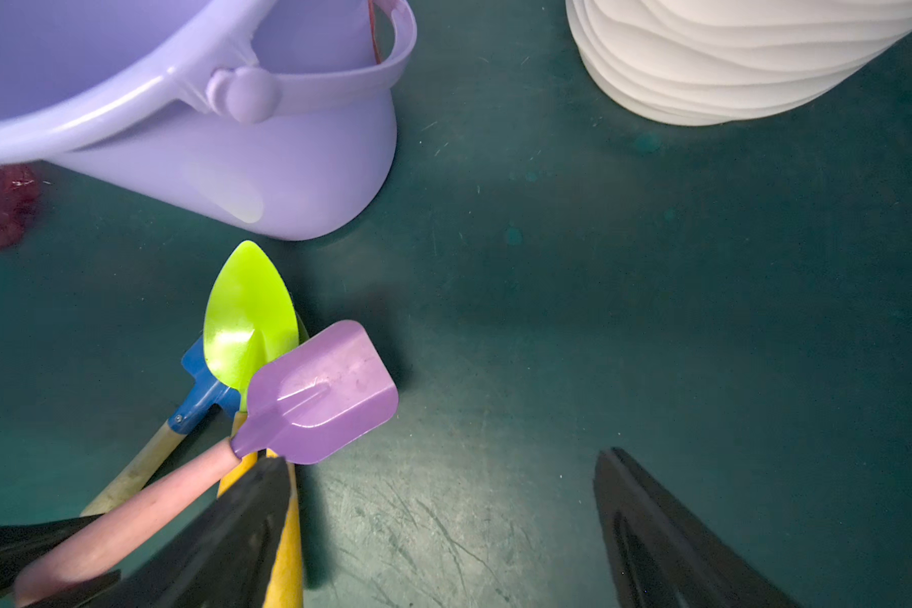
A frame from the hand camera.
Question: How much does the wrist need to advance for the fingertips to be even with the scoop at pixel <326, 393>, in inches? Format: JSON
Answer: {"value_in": 3.9}

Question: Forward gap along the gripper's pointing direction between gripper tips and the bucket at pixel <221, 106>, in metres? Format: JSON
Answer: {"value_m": 0.056}

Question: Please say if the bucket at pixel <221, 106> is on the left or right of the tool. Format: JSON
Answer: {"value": "left"}

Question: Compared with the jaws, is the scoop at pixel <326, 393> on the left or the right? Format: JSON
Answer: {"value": "left"}

